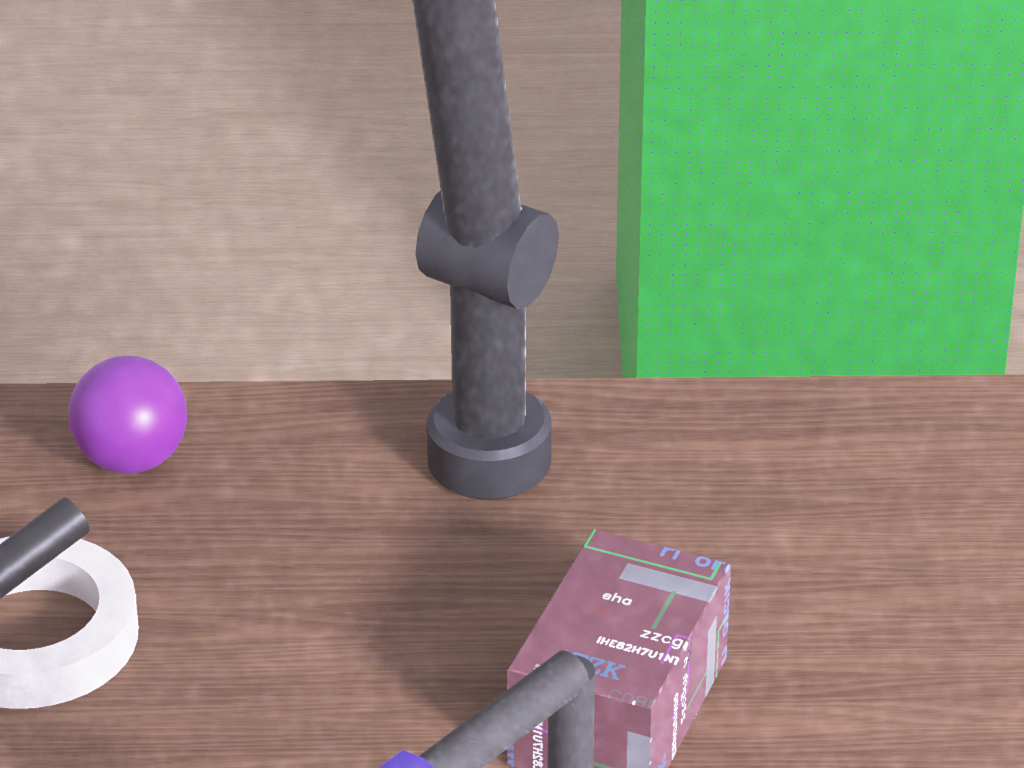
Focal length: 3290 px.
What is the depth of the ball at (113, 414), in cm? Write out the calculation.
Actual size: about 6.6 cm
Edges: (68, 414), (186, 414)
Apparent size = 186 - 68 = 118 px
Distance from the camera = focal length * actual size / apparent size = 3290 * 6.6 / 118 = 184.0 cm
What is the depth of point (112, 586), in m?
1.755
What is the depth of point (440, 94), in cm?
168.4
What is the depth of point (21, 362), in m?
3.285
